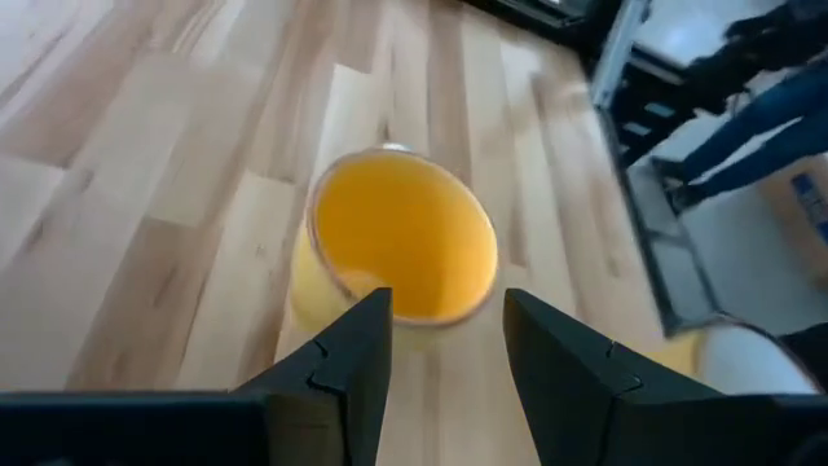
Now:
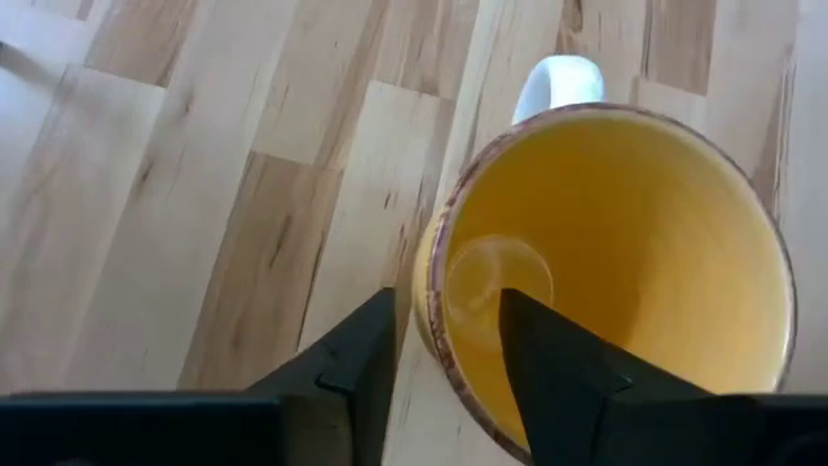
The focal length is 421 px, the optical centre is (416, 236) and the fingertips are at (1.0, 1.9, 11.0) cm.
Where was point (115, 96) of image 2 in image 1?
[14, 174]
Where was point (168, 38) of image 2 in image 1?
[75, 133]
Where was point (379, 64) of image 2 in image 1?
[252, 159]
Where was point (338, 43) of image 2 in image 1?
[220, 144]
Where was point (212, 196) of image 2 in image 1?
[104, 250]
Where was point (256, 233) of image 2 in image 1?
[143, 278]
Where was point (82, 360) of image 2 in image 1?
out of view
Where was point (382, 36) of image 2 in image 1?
[254, 141]
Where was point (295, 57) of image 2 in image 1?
[185, 151]
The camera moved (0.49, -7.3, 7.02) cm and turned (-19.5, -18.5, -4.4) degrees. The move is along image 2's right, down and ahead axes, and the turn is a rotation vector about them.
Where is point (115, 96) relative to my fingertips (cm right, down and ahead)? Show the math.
Same point in image 1: (14, 174)
Lens distortion: small
With the camera's turn undone = (14, 174) rotated by (19.5, 18.5, 4.4) degrees = (201, 21)
Parallax in x = 201 - 115 = 86 px
Pixels from centre = 201 - 416 = -215 px
Depth = (focal length × move right - pixels from centre × move ahead) / parallax = (421 × 0.49 - (-215) × 7.02) / 86 = (206.29 - (-1509.3)) / 86 = 1715.59 / 86 = 19.9 cm
Right of the camera ≈ -14.4 cm
Down from the camera ≈ -6.8 cm
Offset = (right, down, depth) - fingertips = (-14.4, -6.8, 19.9) - (1.0, 1.9, 11.0) = (-15.4, -8.7, 8.9) cm
If I closed now, would that point be between the fingertips? no
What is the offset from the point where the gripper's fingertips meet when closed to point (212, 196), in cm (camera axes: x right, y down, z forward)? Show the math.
Same point in image 1: (104, 250)
Lens distortion: small
With the camera's turn undone = (104, 250) rotated by (19.5, 18.5, 4.4) degrees = (274, 94)
Parallax in y = 94 - 196 = -102 px
Pixels from centre = 94 - 236 = -142 px
Depth = (focal length × move down - pixels from centre × move ahead) / parallax = (421 × (-7.3) - (-142) × 7.02) / (-102) = (-3073.3 - (-996.84)) / (-102) = -2076.46 / (-102) = 20.4 cm
Right of the camera = (x - centre x) × depth / focal length = (212 - 416) × 20.4 / 421 = -9.9 cm
Down from the camera = (y - centre y) × depth / focal length = (196 - 236) × 20.4 / 421 = -1.9 cm
Offset = (right, down, depth) - fingertips = (-9.9, -1.9, 20.4) - (1.0, 1.9, 11.0) = (-10.9, -3.8, 9.4) cm
If I closed now, would that point be between the fingertips? no
